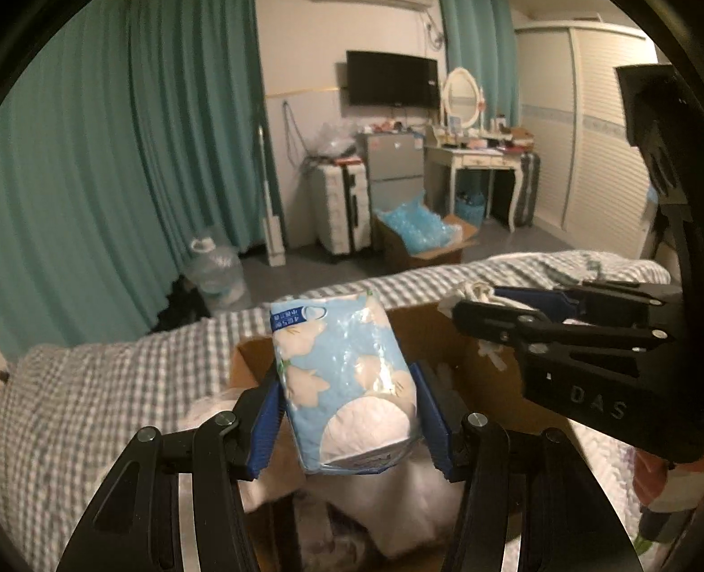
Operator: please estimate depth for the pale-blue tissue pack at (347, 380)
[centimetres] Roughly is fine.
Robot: About 9 centimetres.
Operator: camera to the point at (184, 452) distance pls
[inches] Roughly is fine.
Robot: That's 2 inches.
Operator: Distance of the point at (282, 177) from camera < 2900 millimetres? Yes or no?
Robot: yes
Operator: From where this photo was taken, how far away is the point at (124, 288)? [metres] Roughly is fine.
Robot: Roughly 1.04 metres from the viewpoint.
